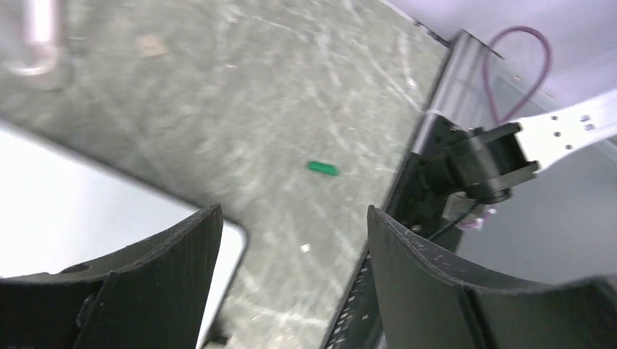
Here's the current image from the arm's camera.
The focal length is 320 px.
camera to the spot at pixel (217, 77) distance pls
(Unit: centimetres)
42.1 cm from the camera.
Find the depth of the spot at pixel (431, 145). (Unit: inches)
19.2 in.
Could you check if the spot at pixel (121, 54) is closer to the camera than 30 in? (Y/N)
Y.
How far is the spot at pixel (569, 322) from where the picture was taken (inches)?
It's about 1.5 in away.
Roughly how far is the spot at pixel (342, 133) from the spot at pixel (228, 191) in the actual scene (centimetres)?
It comes to 18.1 cm.
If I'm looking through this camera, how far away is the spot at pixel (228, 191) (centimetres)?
The camera is 39.4 cm from the spot at pixel (228, 191).
